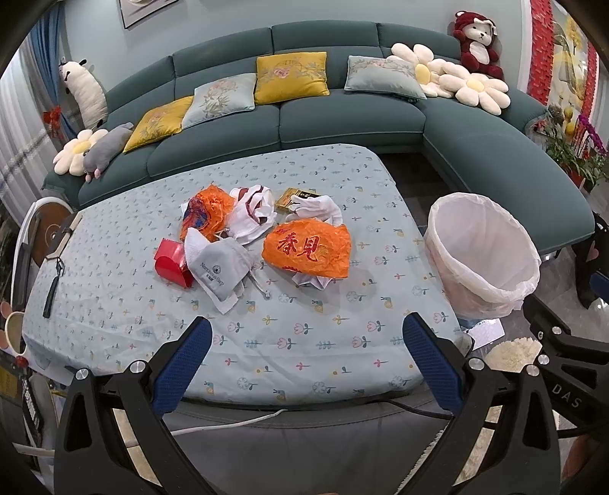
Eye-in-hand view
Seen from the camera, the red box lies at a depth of 34.5 cm.
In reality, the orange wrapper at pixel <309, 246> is 7.7 cm wide.
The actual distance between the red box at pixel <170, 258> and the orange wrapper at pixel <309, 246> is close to 23.4 cm.
